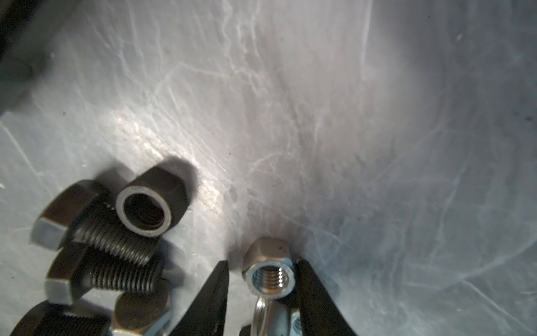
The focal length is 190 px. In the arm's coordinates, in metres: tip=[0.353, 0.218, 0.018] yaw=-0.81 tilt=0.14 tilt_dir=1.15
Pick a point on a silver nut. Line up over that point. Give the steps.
Silver nut: at (267, 264)
Spot straight below the gripper: (260, 270)
Gap right in the picture ≈ 0.003 m
Gap up in the picture ≈ 0.012 m
Picture right, in the arm's axes = (cos(yaw), sin(yaw)) = (cos(-0.81), sin(-0.81)) = (0.689, -0.724)
Picture up, in the arm's axes = (-sin(yaw), cos(yaw)) = (0.724, 0.689)
Move = gap right × picture right + gap up × picture up = 0.003 × (0.689, -0.724) + 0.012 × (0.724, 0.689) = (0.011, 0.006) m
Goal = tip + move = (0.353, 0.218) + (0.011, 0.006) = (0.364, 0.224) m
Length of the move = √(0.011² + 0.006²) = 0.013 m
Already lined up (within 0.02 m)? 0.013 < 0.02, so yes
